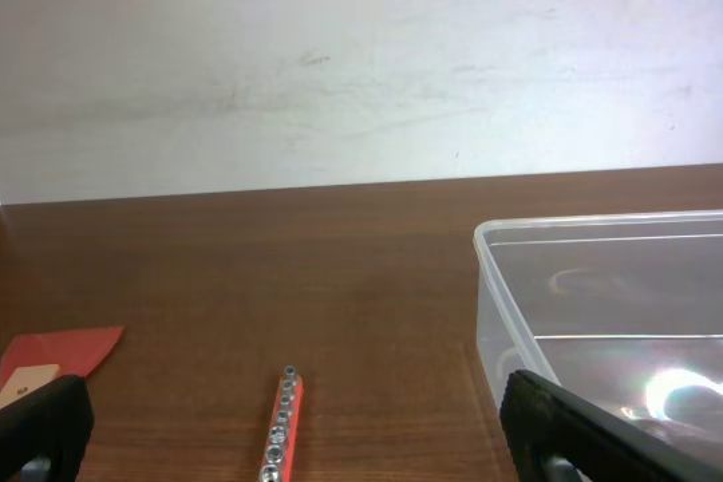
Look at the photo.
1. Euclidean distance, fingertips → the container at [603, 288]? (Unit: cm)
The straight-line distance between the gripper tips and the container is 30.8 cm.
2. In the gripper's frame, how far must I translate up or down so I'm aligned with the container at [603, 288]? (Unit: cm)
The gripper's vertical error to the container at [603, 288], expressed in its own frame, is 9.5 cm down.
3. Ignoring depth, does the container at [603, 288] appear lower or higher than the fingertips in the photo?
The container at [603, 288] is higher in the photo.
